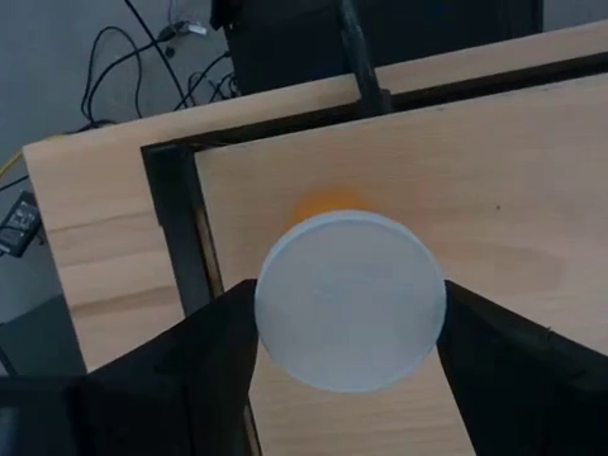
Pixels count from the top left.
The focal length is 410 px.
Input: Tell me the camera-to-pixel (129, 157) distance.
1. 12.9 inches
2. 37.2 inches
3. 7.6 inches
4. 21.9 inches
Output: 1
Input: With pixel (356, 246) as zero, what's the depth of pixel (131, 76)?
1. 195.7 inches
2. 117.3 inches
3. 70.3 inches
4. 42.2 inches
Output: 4
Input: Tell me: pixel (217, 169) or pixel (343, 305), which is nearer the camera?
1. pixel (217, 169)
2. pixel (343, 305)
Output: 2
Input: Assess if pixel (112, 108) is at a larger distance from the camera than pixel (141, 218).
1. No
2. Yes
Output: 2
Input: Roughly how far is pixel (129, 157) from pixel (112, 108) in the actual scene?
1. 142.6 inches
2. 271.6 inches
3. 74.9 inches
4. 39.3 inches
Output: 4
